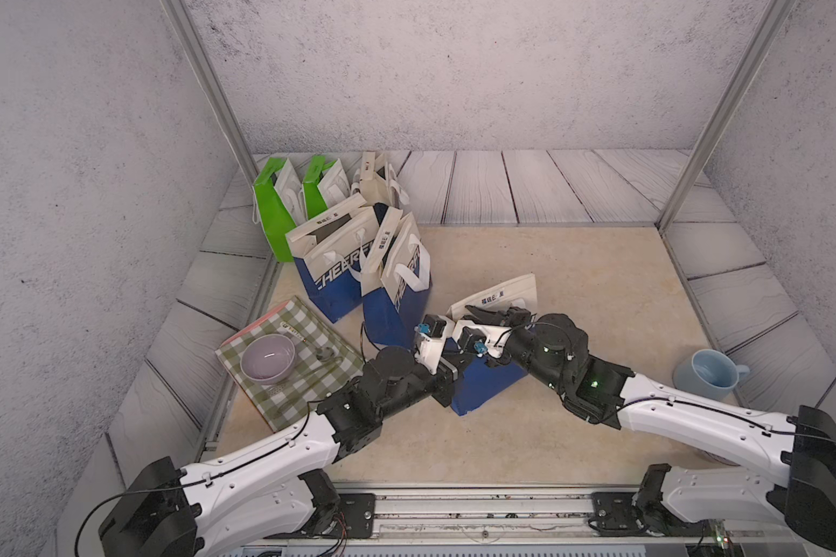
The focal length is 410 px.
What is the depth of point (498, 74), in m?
0.928
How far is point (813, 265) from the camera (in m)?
0.759
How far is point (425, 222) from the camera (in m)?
1.272
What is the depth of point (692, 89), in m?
0.954
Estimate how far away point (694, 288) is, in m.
1.128
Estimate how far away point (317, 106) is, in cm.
98.4
